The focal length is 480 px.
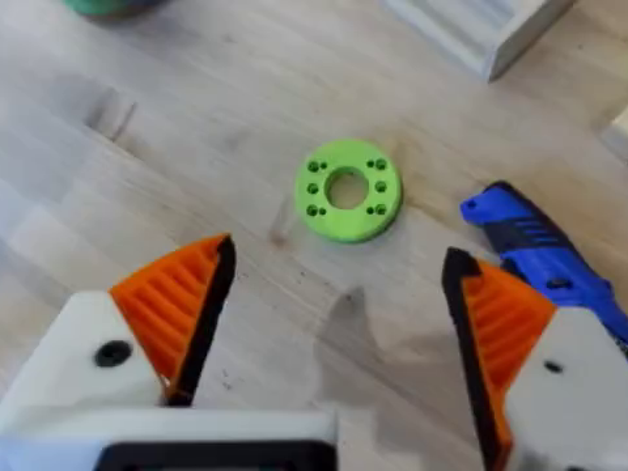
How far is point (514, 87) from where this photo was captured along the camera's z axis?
40.4 cm

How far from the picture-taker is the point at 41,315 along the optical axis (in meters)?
0.455

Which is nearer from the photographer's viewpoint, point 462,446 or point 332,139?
point 462,446

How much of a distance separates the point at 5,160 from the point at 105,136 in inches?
4.37

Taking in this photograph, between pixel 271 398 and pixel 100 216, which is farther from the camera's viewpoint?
pixel 100 216

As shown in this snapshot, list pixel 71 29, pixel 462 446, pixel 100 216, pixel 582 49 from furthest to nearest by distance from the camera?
pixel 71 29 → pixel 100 216 → pixel 582 49 → pixel 462 446

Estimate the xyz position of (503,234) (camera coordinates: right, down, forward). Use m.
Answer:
(0.139, -0.001, 0.348)

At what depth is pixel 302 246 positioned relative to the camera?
417mm

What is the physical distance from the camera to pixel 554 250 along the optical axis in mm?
321

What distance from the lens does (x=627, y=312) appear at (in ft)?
1.173

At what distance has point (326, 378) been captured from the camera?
393 millimetres

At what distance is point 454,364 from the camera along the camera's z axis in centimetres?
37.6

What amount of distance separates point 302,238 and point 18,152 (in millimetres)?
312

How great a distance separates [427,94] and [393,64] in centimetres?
4.3

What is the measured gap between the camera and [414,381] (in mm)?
380

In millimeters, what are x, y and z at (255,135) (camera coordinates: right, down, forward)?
(-54, -93, 445)

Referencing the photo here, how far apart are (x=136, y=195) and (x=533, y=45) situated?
1.257 ft

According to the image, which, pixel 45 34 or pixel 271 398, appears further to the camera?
pixel 45 34

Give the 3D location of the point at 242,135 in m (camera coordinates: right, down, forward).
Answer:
(-0.066, -0.094, 0.448)

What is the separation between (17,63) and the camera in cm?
51.5

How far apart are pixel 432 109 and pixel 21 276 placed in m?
0.415

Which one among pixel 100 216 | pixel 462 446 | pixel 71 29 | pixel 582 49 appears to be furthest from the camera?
pixel 71 29

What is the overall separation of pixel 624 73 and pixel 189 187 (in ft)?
1.278
